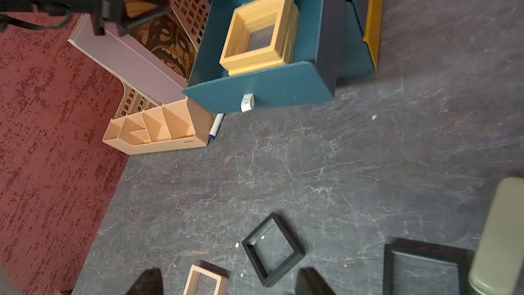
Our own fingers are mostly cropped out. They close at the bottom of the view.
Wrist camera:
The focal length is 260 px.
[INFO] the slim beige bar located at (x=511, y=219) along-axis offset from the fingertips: 4.5 inches
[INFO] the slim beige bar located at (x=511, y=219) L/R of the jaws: right
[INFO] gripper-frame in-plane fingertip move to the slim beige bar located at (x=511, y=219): 10.0 inches to the right, 3.0 inches down
